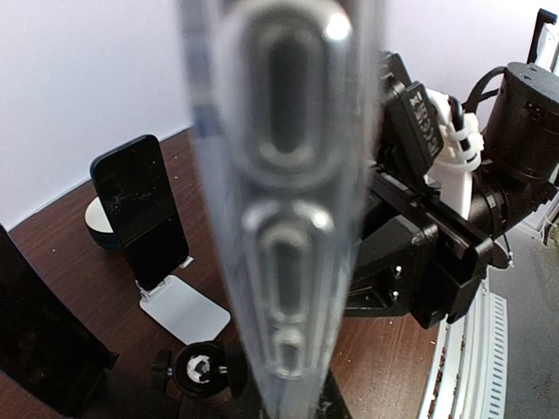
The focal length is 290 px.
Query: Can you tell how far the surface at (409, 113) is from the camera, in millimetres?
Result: 97 mm
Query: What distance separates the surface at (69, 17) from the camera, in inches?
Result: 14.0 in
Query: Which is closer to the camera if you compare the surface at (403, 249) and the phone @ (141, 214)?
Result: the surface at (403, 249)
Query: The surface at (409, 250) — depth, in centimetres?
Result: 13.1 cm
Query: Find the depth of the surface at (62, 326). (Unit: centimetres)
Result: 15.9 cm
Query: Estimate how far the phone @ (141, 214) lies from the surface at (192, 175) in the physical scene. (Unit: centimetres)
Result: 35.0 cm
